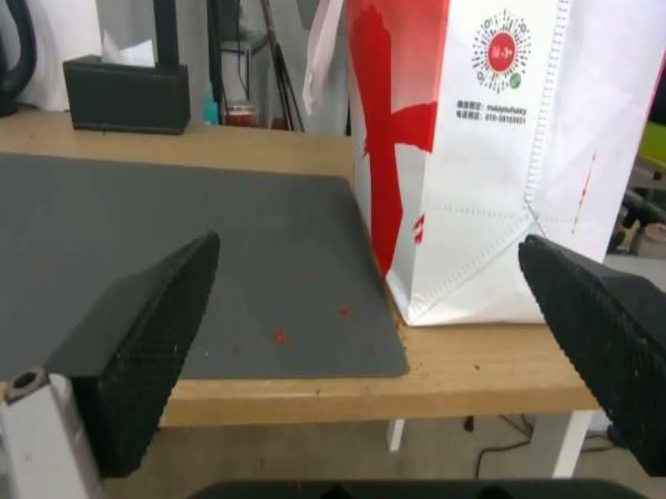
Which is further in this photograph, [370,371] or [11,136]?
[11,136]

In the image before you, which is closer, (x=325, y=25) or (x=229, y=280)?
(x=325, y=25)

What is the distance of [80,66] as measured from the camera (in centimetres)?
65.2

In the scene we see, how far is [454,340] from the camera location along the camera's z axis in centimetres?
32.7

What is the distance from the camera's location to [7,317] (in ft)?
0.964

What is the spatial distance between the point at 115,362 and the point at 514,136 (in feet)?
0.968

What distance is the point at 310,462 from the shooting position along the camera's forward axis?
114.8cm

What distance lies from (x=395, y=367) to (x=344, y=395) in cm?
5.1

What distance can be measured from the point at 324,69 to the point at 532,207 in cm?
20.7

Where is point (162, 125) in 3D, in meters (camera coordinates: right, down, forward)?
(-0.342, -0.188, 0.720)

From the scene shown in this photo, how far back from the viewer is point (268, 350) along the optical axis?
0.989 feet

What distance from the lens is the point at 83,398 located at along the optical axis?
6.7 centimetres

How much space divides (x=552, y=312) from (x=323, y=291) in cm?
27.6

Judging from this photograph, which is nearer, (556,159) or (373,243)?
(556,159)

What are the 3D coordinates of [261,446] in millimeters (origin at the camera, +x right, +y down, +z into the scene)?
(-229, 475, 1157)

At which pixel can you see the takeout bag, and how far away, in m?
(494, 148), 0.284 m

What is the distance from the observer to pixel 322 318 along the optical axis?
33.8cm

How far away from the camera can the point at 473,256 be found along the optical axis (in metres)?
0.312
